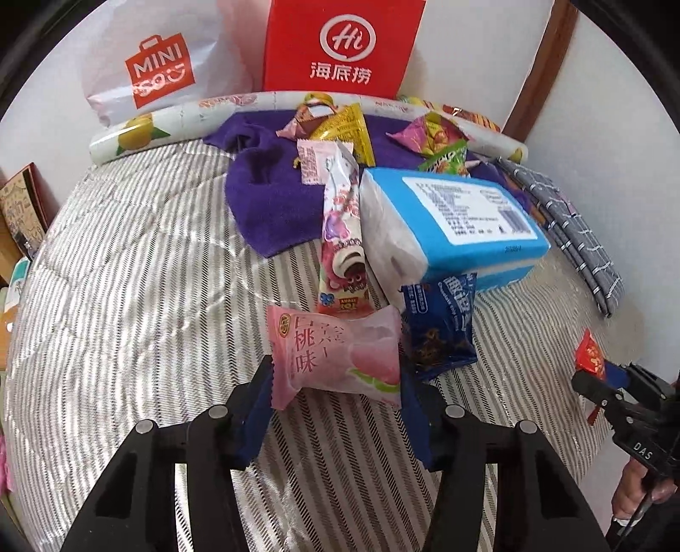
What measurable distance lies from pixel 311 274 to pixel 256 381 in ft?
0.315

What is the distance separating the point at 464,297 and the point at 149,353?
0.613 ft

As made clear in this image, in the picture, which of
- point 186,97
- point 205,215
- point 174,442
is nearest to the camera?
point 174,442

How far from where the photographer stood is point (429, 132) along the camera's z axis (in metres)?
0.281

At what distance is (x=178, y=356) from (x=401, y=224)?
0.146 meters

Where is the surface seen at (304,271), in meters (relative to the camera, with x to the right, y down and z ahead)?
(-0.021, -0.016, 0.177)

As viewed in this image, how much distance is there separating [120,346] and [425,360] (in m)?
0.188

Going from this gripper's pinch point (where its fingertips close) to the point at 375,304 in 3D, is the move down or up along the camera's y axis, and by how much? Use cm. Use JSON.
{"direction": "up", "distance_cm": 2.8}

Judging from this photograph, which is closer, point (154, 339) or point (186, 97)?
point (154, 339)

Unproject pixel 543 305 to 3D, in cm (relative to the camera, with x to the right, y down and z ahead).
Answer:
(21.0, 1.1, 20.3)

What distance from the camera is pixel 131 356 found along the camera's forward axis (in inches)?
4.66

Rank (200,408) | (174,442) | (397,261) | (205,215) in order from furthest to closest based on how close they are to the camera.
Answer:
(205,215) > (397,261) > (200,408) > (174,442)

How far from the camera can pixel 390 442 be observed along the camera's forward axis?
0.397 ft

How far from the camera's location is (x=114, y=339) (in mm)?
121

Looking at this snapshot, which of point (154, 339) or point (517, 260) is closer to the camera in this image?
point (154, 339)

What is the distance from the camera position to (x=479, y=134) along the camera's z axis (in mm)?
386

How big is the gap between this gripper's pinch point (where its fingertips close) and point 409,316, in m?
0.047

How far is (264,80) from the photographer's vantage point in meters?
0.279

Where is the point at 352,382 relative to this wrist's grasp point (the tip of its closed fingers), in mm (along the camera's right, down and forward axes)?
(8, 4, -20)

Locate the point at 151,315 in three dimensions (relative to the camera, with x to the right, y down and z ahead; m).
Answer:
(-0.118, 0.013, 0.137)

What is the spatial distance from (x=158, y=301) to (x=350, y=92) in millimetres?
399

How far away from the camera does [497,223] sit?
15.5 cm

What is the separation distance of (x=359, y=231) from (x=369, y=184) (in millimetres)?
35

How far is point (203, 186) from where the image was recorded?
215 millimetres

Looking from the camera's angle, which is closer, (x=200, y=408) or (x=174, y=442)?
(x=174, y=442)

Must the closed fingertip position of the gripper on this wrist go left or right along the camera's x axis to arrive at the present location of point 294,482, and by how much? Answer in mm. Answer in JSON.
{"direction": "left", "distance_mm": 20}

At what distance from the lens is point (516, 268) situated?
17.6 cm
